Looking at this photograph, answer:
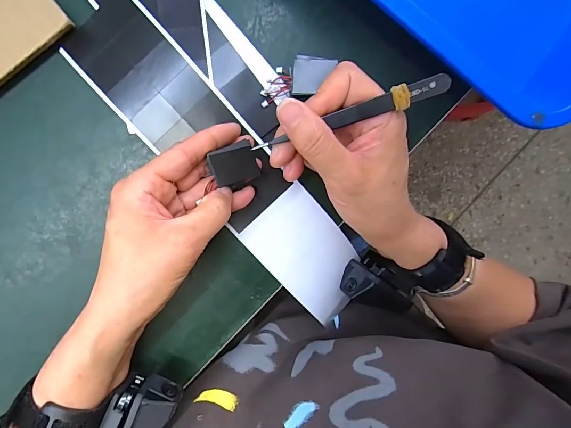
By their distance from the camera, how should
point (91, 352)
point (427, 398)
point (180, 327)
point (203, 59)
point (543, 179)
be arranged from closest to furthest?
point (91, 352), point (427, 398), point (203, 59), point (180, 327), point (543, 179)

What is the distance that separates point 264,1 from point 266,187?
142 mm

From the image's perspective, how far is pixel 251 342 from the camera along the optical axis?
1.003ft

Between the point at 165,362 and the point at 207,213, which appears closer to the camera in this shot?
the point at 207,213

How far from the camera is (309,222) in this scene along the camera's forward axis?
0.277m

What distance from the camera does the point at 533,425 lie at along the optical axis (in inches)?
7.79

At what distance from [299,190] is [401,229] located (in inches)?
3.22

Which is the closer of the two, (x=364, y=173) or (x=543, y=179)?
(x=364, y=173)

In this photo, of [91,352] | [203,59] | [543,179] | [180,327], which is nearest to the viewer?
[91,352]

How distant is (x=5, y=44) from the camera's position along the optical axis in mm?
212

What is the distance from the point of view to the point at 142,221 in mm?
197

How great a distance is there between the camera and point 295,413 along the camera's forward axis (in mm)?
240

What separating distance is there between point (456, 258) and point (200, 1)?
0.875 feet

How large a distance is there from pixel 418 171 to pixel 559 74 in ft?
2.739

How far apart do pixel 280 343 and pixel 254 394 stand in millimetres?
57

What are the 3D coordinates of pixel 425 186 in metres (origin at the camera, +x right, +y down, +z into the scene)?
(0.432, -0.086, 1.089)

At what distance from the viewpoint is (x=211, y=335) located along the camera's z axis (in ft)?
0.902

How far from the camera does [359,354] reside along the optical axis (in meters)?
0.265

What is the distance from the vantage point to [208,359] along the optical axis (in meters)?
0.275

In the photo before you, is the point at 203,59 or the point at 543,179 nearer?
the point at 203,59

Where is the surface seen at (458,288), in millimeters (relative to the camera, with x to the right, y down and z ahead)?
(136, 59, 280)

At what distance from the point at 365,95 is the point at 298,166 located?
60mm

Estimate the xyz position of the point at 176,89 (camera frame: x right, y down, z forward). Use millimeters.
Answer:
(-81, -92, 243)
